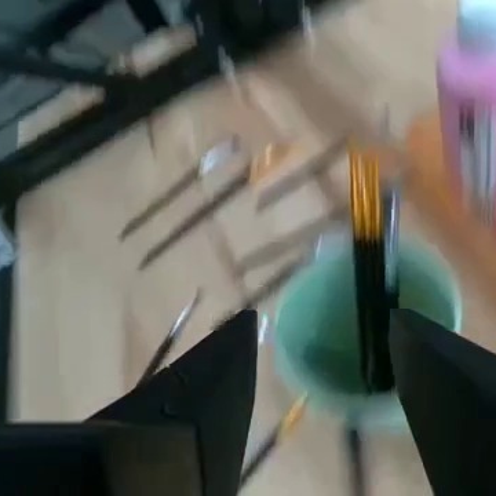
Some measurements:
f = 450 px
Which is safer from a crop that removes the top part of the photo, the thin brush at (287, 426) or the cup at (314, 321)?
the thin brush
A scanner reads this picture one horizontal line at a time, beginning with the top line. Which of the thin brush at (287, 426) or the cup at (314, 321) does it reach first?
the cup
